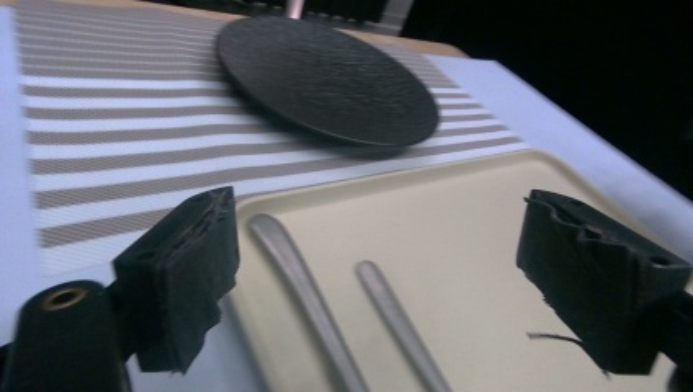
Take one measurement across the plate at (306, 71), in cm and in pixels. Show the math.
Physical size ≈ 19.9 cm
Edges: (220, 36), (435, 128)
Apparent size = √((435 − 220)² + (128 − 36)²) = 234 px
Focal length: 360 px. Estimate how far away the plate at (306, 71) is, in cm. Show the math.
Distance = focal length × physical size / apparent size = 360 × 19.9 / 234 = 30.6 cm
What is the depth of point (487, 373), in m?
0.182
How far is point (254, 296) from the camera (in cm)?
16.6
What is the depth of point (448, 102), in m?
0.431
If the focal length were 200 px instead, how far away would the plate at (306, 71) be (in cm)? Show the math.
Distance = focal length × physical size / apparent size = 200 × 19.9 / 234 = 17.0 cm
